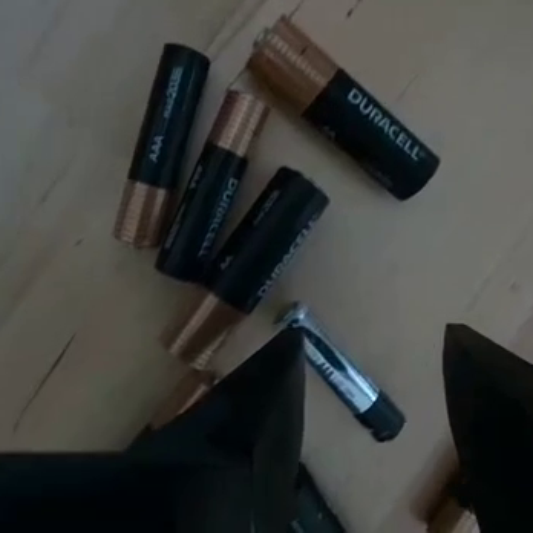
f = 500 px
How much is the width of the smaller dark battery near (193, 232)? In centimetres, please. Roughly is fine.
1
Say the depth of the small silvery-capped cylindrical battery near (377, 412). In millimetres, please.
125
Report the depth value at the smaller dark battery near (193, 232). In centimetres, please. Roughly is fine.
11
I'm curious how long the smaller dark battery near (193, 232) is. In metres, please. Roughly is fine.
0.04
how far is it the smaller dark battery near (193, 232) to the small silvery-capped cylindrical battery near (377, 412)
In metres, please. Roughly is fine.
0.06
